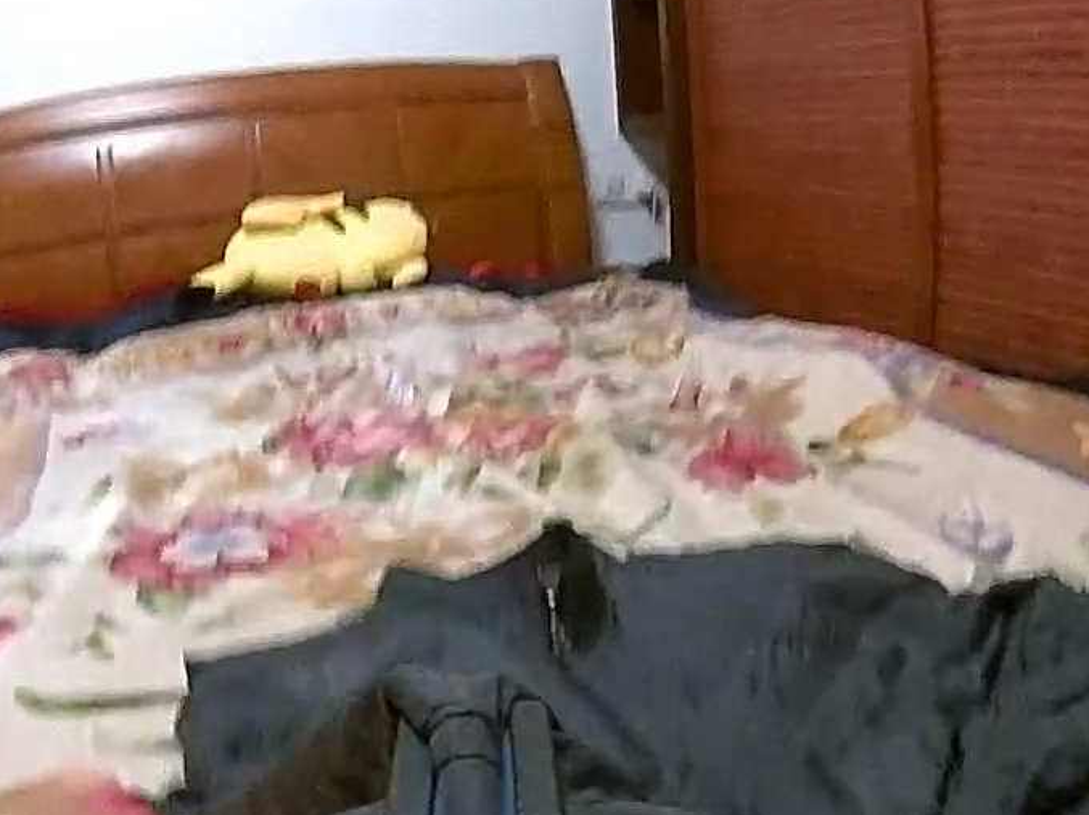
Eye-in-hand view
> What is the length of the yellow soft toy located at (299, 240) at its widest or tallest, whichever is longer? In cm, please. Tell me briefly.
around 36 centimetres
> Estimate depth: the yellow soft toy located at (299, 240). In cm, please. Tell me briefly.
173 centimetres.
> Tell me how far it is between the headboard located at (94, 196) and the yellow soft toy located at (299, 240). In cm, please. Tell me briefly.
It comes to 43 centimetres.
